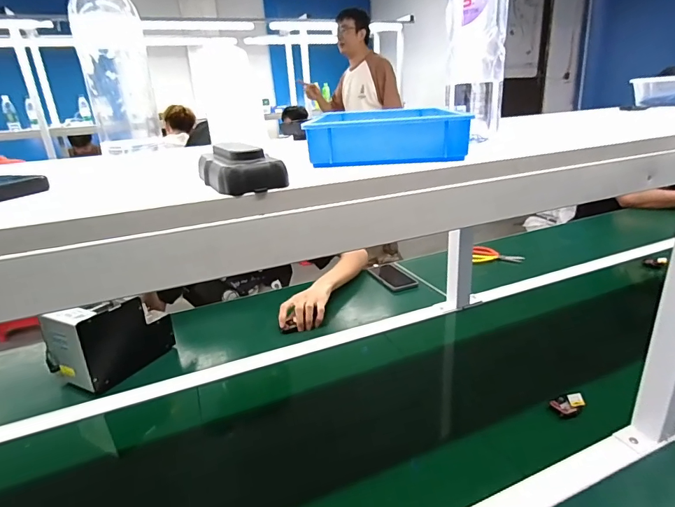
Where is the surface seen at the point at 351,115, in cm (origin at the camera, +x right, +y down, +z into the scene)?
(1.9, -18.0, 52.6)

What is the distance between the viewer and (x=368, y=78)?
232.8 centimetres

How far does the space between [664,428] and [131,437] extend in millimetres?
864

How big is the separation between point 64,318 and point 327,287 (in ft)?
1.706

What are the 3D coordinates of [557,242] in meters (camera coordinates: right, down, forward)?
(0.777, -0.040, 1.420)

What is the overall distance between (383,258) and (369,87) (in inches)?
42.69

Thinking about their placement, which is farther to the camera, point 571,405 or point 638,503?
point 571,405

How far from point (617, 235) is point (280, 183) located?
1431mm

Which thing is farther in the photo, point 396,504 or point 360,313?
point 360,313

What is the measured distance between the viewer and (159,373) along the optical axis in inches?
31.75

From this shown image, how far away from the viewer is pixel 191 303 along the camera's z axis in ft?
3.950

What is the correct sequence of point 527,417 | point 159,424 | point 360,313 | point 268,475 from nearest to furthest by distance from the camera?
point 527,417
point 268,475
point 159,424
point 360,313

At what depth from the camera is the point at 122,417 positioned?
2.466 ft

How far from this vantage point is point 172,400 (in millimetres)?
845

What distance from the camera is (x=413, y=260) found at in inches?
67.79

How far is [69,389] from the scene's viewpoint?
2.486 ft

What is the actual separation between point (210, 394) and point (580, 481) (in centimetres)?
77.2

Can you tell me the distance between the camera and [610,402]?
23.86 inches

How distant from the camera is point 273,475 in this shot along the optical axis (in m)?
0.713

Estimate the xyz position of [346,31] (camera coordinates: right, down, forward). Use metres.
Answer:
(0.052, -1.242, 2.265)

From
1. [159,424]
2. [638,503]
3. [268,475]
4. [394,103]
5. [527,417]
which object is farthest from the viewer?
[394,103]

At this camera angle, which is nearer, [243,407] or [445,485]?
[445,485]

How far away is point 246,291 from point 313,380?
1.040ft
